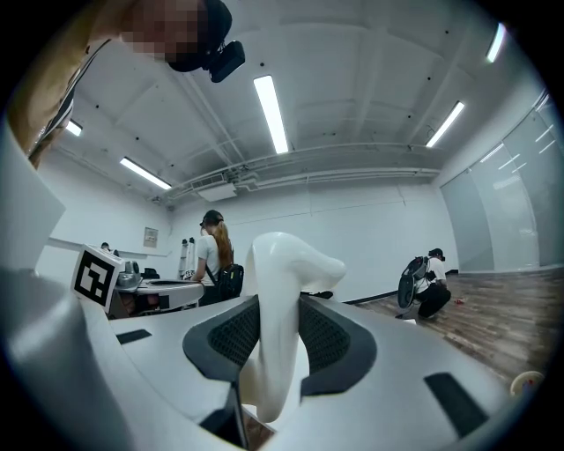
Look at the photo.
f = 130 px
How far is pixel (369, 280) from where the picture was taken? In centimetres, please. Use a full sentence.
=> From where the picture was taken, pixel (369, 280) is about 252.2 cm away.
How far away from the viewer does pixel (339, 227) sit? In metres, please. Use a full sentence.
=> Looking through the camera, pixel (339, 227) is about 2.849 m away.
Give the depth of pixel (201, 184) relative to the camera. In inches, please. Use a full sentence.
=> The distance from the camera to pixel (201, 184) is 105.3 in.
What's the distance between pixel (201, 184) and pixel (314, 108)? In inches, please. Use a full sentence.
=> The Euclidean distance from pixel (201, 184) to pixel (314, 108) measures 112.9 in.
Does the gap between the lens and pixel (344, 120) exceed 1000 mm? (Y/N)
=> Y
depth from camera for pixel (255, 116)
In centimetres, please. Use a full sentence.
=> The z-distance from the camera to pixel (255, 116) is 200.2 cm.
